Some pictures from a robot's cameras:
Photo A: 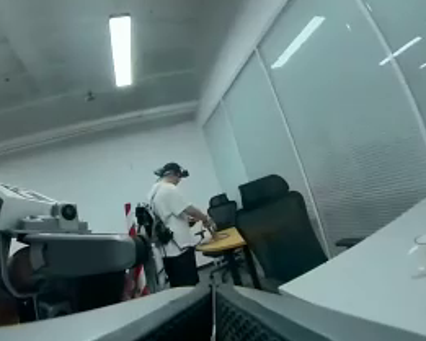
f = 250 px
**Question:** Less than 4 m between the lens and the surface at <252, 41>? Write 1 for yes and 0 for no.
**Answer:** 1

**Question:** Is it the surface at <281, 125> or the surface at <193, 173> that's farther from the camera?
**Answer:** The surface at <193, 173>

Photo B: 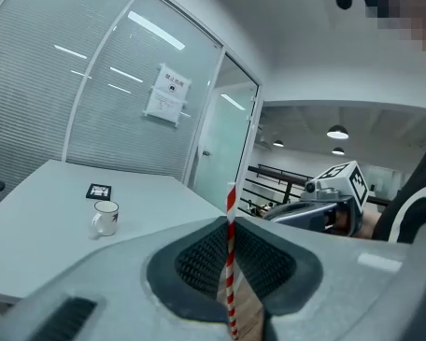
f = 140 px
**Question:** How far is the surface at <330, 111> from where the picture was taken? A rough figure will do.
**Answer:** Roughly 3.0 m

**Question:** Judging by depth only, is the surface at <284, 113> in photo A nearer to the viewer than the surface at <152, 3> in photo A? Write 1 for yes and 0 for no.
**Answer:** 1

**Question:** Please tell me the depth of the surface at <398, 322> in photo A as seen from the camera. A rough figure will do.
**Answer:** Roughly 0.4 m

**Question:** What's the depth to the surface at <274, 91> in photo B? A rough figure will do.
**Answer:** Roughly 2.0 m

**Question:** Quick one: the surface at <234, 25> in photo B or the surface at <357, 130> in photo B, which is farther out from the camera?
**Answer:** The surface at <357, 130> in photo B

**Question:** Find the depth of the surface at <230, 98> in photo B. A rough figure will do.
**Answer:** Roughly 1.9 m

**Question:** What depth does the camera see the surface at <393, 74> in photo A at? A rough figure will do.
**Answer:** Roughly 1.1 m

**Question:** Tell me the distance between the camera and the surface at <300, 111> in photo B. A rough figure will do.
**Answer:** Roughly 3.6 m

